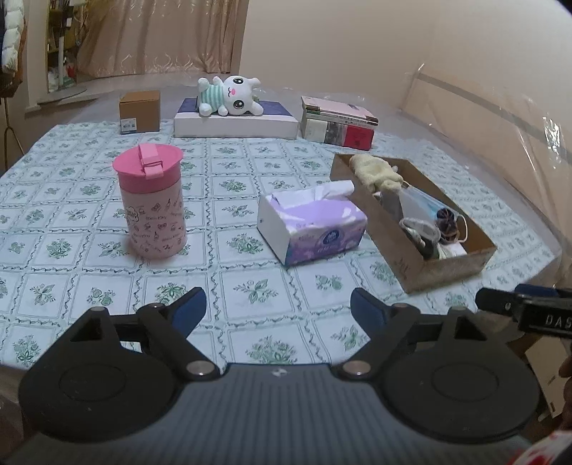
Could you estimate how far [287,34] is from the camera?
127.6cm

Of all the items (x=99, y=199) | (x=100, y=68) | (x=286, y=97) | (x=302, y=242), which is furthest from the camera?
(x=100, y=68)

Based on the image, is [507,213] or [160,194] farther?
[507,213]

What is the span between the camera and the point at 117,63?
5.372 feet

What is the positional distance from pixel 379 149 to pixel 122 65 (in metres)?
2.149

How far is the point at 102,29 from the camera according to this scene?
53.89 inches

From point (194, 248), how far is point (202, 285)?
0.072 meters

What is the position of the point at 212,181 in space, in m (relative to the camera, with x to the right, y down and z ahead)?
(-0.133, -0.090, 0.521)

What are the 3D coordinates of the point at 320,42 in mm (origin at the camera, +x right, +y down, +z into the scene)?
(250, -1124, 1336)

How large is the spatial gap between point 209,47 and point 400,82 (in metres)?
1.504

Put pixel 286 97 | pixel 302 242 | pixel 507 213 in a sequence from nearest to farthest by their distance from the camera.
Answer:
pixel 302 242 < pixel 507 213 < pixel 286 97

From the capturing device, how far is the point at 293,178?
57.6 centimetres

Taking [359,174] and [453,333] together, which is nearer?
[453,333]

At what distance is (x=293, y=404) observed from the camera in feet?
0.158

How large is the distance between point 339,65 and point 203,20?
1.184m

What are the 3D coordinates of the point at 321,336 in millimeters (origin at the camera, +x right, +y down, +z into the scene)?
(50, 127, 291)

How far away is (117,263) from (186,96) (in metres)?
1.005

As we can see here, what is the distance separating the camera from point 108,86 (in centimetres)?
136.0

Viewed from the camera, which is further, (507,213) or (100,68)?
(100,68)

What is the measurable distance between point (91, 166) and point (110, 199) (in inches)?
6.95

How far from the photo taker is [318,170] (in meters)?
0.626

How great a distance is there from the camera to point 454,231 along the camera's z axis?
0.416 meters

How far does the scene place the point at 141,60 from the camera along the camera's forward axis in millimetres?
1675
